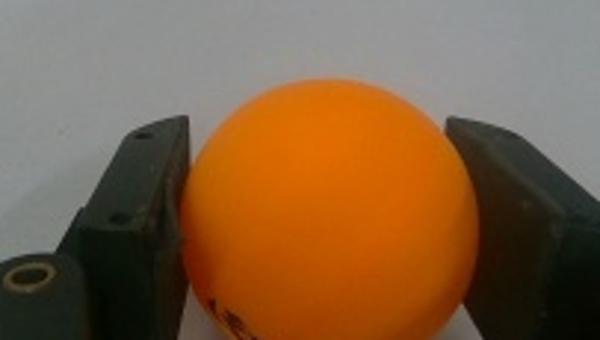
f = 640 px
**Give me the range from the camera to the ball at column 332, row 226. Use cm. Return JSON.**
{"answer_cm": 7.3}

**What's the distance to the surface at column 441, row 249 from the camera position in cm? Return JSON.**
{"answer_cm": 7.9}

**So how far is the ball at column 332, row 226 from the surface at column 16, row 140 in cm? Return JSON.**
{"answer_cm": 8.0}

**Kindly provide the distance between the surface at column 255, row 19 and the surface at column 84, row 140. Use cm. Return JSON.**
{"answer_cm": 4.7}

